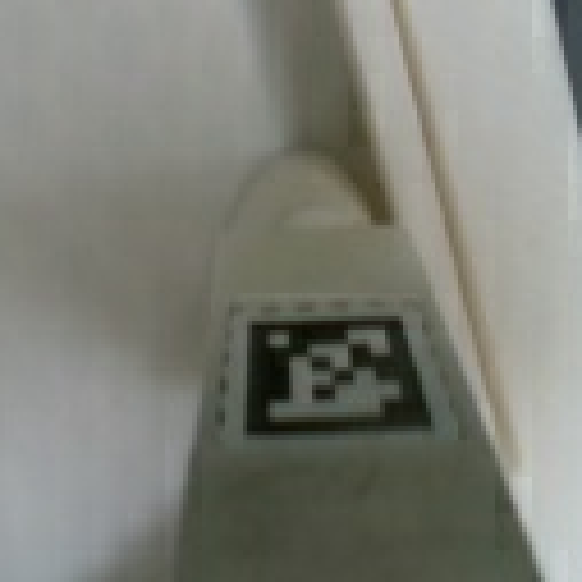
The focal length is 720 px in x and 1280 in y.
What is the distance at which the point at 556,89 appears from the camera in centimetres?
11.5

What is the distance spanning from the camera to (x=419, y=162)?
0.12 m

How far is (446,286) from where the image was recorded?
119mm

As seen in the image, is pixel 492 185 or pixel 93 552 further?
pixel 93 552

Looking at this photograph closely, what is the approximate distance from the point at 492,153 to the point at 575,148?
0.01 meters

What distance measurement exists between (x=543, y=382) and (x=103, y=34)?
0.09m

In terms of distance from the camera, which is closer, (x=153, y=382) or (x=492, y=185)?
(x=492, y=185)

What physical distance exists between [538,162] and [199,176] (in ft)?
0.20

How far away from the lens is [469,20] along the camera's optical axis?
4.39 inches

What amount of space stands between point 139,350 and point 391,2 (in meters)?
0.07

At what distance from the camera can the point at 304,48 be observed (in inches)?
5.37

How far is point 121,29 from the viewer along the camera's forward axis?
133 mm

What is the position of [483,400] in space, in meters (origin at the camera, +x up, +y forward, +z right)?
(-0.011, 0.123, 0.033)

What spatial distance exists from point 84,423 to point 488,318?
8.0 cm

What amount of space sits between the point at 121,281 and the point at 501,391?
7.2 cm

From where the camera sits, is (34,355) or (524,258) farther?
(34,355)

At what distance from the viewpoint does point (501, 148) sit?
116 mm

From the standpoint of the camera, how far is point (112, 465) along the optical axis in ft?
0.49

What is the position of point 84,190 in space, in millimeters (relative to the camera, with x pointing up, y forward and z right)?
(11, 138, -39)

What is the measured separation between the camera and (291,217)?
12.5 cm

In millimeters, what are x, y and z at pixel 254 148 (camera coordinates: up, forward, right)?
(15, 139, -7)
